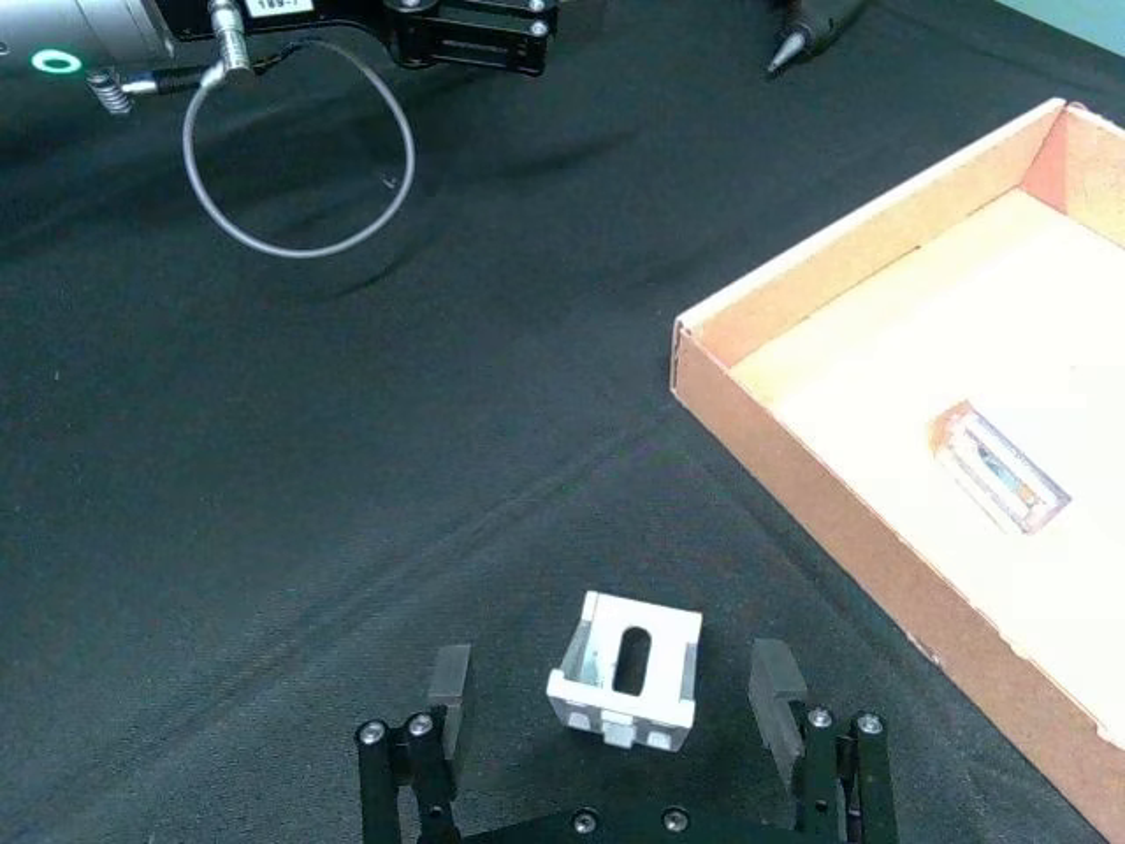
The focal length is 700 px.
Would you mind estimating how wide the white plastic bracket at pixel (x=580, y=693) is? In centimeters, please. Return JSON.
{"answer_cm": 3.5}

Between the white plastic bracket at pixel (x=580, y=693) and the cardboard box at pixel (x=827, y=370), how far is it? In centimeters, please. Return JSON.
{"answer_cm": 15.9}

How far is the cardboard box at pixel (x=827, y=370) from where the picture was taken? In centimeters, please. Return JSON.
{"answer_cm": 26.0}

